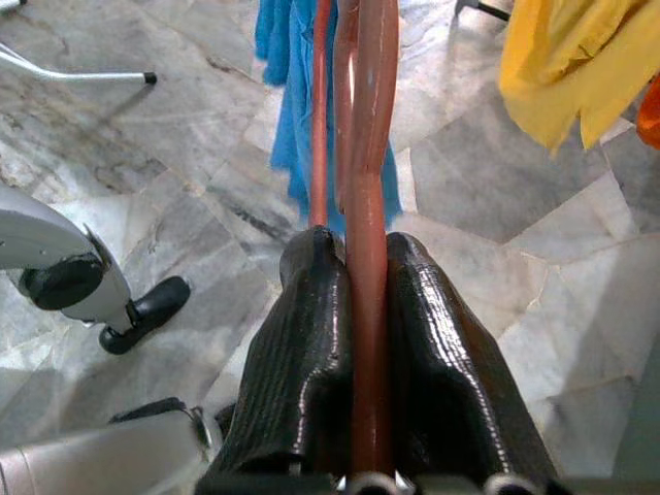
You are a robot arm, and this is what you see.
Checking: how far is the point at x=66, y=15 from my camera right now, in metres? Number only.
1.083
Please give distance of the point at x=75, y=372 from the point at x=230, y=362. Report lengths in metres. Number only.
0.285
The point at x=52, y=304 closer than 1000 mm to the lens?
yes
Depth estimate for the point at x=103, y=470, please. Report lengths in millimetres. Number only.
310
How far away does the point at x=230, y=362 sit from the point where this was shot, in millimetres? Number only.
770
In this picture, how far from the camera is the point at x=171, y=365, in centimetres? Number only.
77.0
